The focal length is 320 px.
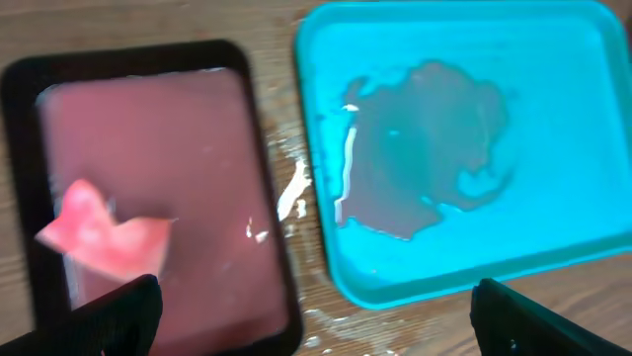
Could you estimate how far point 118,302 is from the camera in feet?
0.25

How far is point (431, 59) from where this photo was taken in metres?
0.35

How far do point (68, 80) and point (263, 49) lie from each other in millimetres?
170

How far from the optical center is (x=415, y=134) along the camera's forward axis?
13.27 inches

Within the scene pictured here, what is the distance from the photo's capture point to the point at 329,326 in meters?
0.30

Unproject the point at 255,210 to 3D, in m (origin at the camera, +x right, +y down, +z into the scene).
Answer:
(-0.057, 0.029, 0.297)

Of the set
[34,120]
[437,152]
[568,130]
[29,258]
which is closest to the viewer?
[29,258]

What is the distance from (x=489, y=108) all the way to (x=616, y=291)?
0.868 ft

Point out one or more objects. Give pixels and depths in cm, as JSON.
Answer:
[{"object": "pink scrap", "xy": [104, 237], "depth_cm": 24.0}, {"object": "teal tray", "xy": [583, 118], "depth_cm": 38.4}]

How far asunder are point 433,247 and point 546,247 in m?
0.14

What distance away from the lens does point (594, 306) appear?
0.37 m

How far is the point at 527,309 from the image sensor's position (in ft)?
0.24

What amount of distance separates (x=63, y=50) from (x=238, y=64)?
5.95 inches

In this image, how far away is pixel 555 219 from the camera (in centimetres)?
36.3

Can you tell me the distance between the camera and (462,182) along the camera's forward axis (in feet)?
1.13

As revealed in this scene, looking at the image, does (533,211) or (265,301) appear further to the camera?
(533,211)

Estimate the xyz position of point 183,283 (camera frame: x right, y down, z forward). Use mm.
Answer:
(-117, 91, 278)

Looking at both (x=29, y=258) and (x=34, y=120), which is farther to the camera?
(x=34, y=120)
